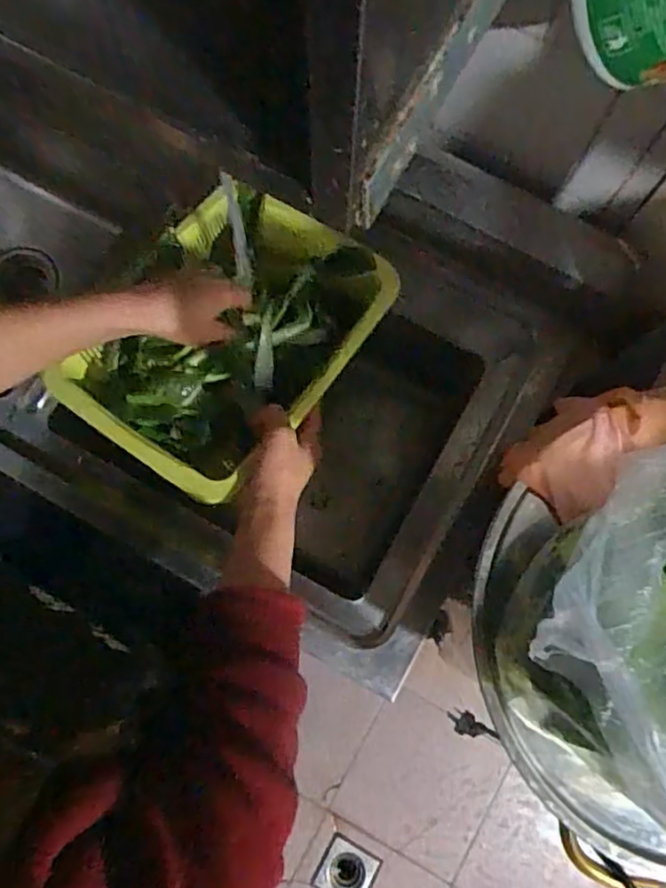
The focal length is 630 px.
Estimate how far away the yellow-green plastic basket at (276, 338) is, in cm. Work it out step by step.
Endpoints: (321, 222), (127, 452)
Actual size ≈ 30.3 cm
Size in the image = √((321 - 127)² + (452 - 222)²) = 301 px
Depth = focal length × actual size / size in the image = 630 × 30.3 / 301 = 63.4 cm
